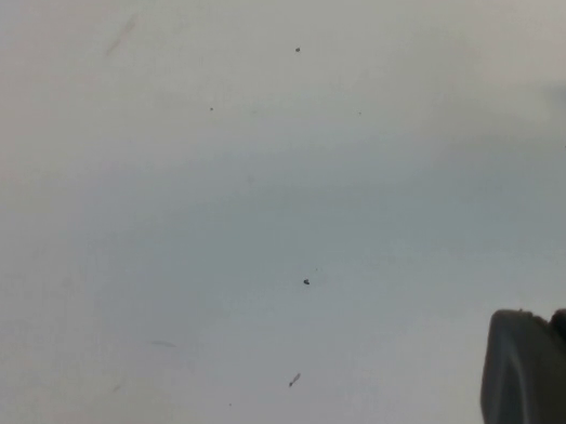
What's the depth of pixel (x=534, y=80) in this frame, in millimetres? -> 425 millimetres.
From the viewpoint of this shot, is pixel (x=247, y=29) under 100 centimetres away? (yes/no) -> Yes.
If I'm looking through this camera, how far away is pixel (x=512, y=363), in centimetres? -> 8.9 centimetres.
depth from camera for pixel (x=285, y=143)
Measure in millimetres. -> 400 millimetres.
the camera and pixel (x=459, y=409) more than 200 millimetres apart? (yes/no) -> Yes.
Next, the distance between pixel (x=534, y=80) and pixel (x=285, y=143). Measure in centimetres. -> 16.8 centimetres.
